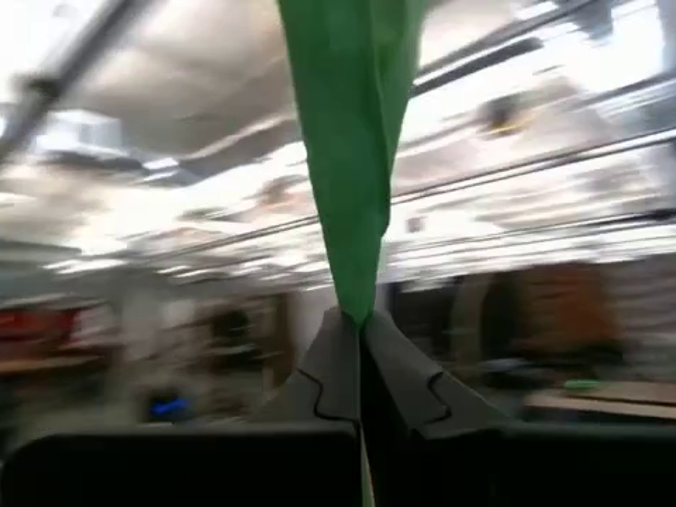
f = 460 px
distance camera to pixel (658, 347)	2.7 m
3D distance between pixel (495, 379) and pixel (348, 49)	3.1 m
further back: pixel (142, 283) or pixel (495, 379)	pixel (142, 283)
pixel (241, 375) depth	3.8 m
